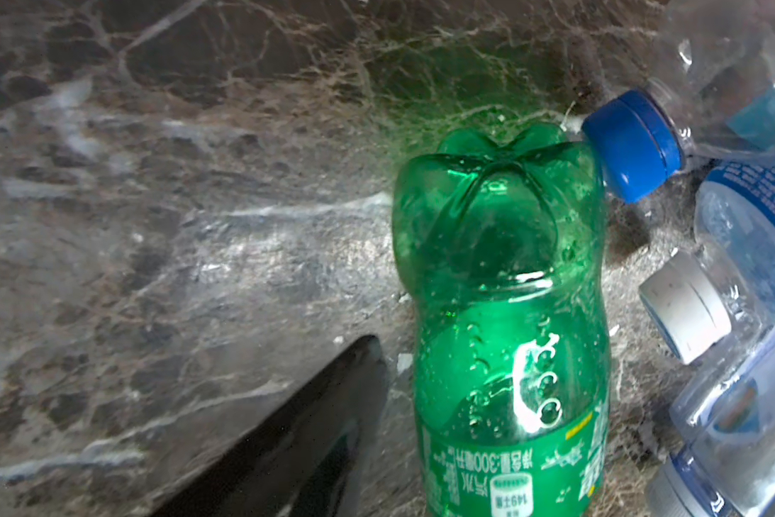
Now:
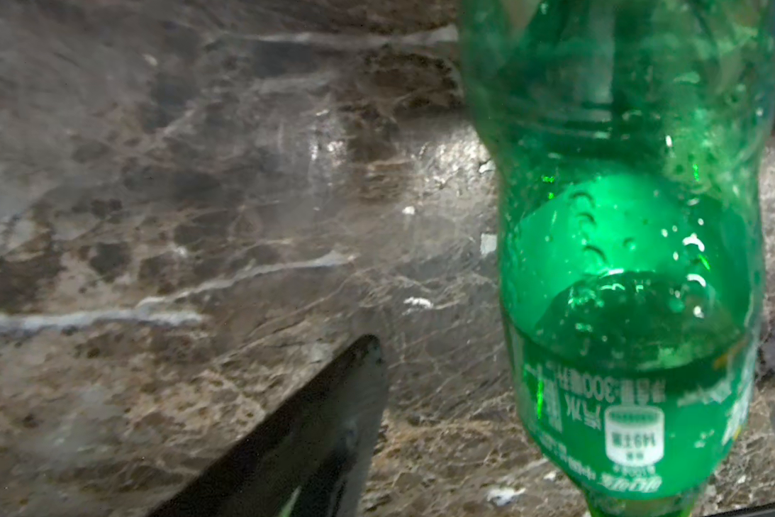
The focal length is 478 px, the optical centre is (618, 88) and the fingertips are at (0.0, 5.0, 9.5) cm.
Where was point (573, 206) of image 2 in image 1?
[467, 332]
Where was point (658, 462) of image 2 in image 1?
out of view
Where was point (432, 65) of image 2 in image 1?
[365, 223]
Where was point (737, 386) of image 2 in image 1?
[587, 452]
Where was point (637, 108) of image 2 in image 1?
[506, 270]
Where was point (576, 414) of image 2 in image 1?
[470, 487]
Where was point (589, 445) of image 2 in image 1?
[479, 511]
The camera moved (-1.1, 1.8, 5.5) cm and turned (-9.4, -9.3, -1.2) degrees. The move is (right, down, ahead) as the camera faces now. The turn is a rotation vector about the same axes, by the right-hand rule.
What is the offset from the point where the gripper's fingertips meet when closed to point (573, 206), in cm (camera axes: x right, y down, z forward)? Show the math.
Match in image 1: (467, 332)
Lens distortion: small, but non-square pixels can throw off triangulation
Depth by eye: about 8.4 cm
Right of the camera: about -0.8 cm
Down from the camera: about 1.9 cm
Offset = (right, down, depth) - fingertips = (-0.8, 1.9, 8.4) - (0.0, 5.0, 9.5) = (-0.8, -3.1, -1.1) cm
If I closed now, would that point be between the fingertips? no
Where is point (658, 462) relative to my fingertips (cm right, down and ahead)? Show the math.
Match in image 1: out of view, so can't triangulate
Depth by eye: about 9.1 cm
Right of the camera: about 0.8 cm
Down from the camera: about 6.7 cm
Offset = (right, down, depth) - fingertips = (0.8, 6.7, 9.1) - (0.0, 5.0, 9.5) = (0.8, 1.7, -0.4) cm
If I closed now, would that point be between the fingertips? maybe
